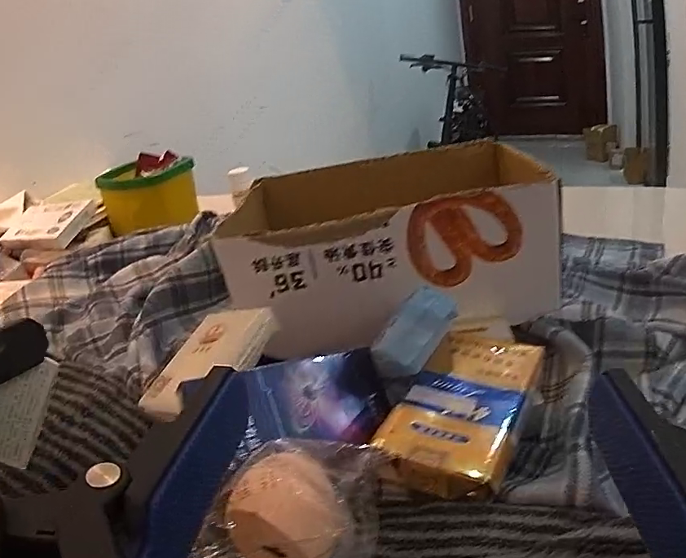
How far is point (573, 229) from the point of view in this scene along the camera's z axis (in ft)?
1.508

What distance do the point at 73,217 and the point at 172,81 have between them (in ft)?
1.971

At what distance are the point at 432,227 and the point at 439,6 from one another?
3455mm

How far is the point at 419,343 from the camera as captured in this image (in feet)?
0.712

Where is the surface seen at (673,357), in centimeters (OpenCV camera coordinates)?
(18.5, 4.9, 23.9)

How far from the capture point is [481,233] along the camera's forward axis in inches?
11.12

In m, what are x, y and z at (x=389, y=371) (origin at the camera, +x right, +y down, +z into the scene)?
(0.020, 0.041, 0.217)

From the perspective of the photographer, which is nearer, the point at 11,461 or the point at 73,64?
the point at 11,461

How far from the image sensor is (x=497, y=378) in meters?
0.215

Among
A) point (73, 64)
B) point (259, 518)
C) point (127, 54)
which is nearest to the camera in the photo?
point (259, 518)

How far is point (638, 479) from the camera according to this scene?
0.078 m

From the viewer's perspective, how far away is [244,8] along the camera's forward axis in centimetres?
124.3

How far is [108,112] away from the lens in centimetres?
89.3

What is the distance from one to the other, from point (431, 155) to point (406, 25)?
2.464 m

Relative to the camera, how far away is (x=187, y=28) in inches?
41.67

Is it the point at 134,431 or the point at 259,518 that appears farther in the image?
the point at 134,431

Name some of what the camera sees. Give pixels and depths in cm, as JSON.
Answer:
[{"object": "pale blue packet", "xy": [416, 334], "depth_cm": 22.1}, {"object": "open cardboard box", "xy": [392, 240], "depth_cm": 28.9}, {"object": "dark blue packet", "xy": [310, 395], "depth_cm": 22.9}, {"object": "yellow-and-blue pack", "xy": [457, 428], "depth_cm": 19.6}, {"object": "bagged tan roll", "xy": [282, 513], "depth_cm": 15.2}]

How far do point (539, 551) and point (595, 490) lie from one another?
52mm
